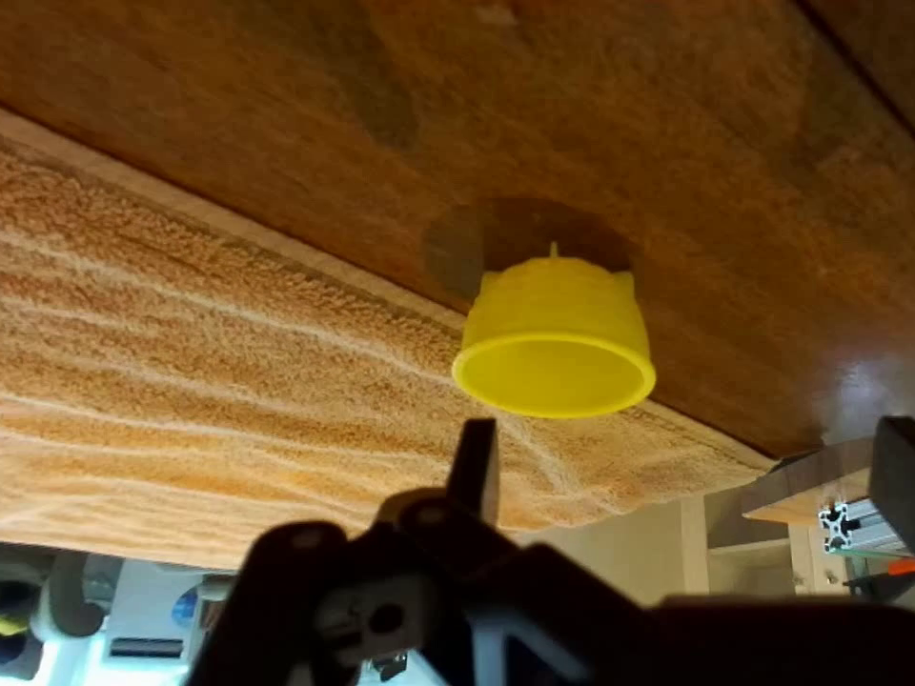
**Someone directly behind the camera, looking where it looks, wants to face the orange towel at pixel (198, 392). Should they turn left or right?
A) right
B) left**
B) left

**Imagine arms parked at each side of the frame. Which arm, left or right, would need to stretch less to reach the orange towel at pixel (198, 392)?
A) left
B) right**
A) left

